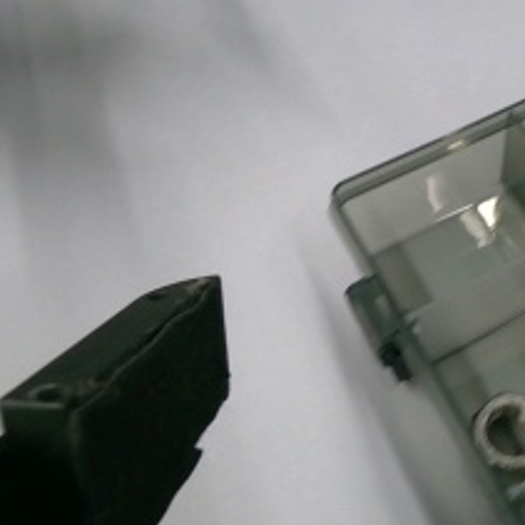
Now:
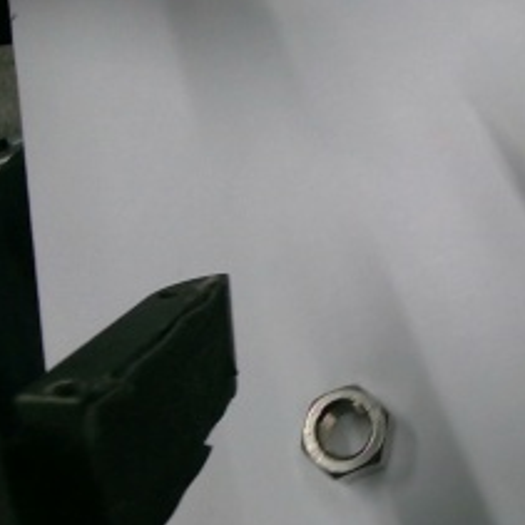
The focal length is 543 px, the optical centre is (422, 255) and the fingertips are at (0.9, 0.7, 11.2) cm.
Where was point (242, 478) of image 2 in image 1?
out of view
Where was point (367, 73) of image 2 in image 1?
[204, 222]
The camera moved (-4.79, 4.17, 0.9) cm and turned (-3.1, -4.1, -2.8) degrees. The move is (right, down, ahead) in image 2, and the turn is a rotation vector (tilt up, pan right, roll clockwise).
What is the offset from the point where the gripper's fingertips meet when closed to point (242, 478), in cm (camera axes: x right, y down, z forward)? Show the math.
In image 1: out of view, so can't triangulate
Estimated depth: about 14.2 cm
Right of the camera = (x - centre x) * depth / focal length = (242 - 422) * 14.2 / 543 = -4.7 cm
Down from the camera = (y - centre y) * depth / focal length = (478 - 255) * 14.2 / 543 = 5.8 cm
Offset = (right, down, depth) - fingertips = (-4.7, 5.8, 14.2) - (0.9, 0.7, 11.2) = (-5.6, 5.1, 3.0) cm
Between the fingers? no
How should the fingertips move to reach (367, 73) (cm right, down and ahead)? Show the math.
In image 1: (204, 222)
Lens distortion: small
With the camera's turn undone = (204, 222) rotated by (3.1, 4.1, 2.8) degrees = (249, 184)
Parallax in x = 249 - 367 = -118 px
Pixels from centre = 249 - 422 = -173 px
Depth = (focal length * move right - pixels from centre * move ahead) / parallax = (543 * (-4.79) - (-173) * 0.9) / (-118) = (-2600.97 - (-155.7)) / (-118) = -2445.27 / (-118) = 20.7 cm
Right of the camera = (x - centre x) * depth / focal length = (367 - 422) * 20.7 / 543 = -2.1 cm
Down from the camera = (y - centre y) * depth / focal length = (73 - 255) * 20.7 / 543 = -6.9 cm
Offset = (right, down, depth) - fingertips = (-2.1, -6.9, 20.7) - (0.9, 0.7, 11.2) = (-3.0, -7.6, 9.5) cm
Between the fingers? no
